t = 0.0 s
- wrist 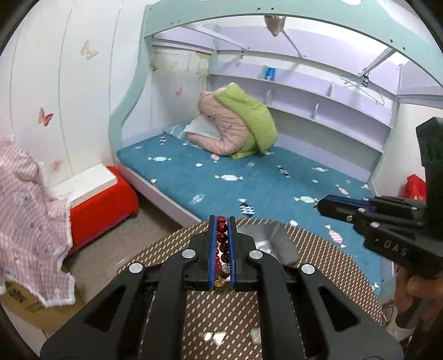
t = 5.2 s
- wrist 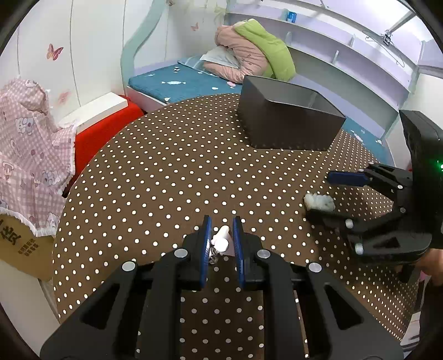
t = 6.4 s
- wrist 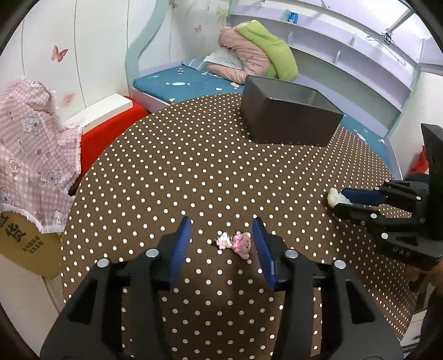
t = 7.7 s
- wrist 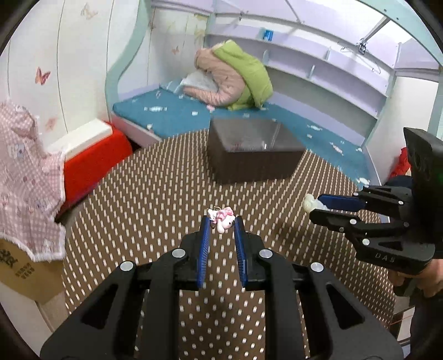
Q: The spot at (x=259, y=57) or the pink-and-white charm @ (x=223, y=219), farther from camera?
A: spot at (x=259, y=57)
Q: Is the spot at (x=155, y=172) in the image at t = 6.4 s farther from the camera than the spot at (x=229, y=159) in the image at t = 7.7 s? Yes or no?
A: no
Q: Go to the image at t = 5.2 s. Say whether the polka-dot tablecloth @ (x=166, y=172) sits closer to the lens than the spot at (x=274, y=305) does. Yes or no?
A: no
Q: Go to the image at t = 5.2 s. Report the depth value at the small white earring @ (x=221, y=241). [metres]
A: 0.118
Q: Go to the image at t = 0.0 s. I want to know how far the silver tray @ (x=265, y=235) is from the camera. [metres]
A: 0.323
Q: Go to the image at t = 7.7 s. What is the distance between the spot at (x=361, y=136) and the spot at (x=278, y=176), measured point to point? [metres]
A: 1.579
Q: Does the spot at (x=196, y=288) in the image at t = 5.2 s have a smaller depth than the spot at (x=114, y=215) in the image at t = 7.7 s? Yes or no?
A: yes
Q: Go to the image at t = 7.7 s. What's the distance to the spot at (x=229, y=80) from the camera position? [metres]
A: 1.087
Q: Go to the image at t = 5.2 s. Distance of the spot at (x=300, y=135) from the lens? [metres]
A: 0.206
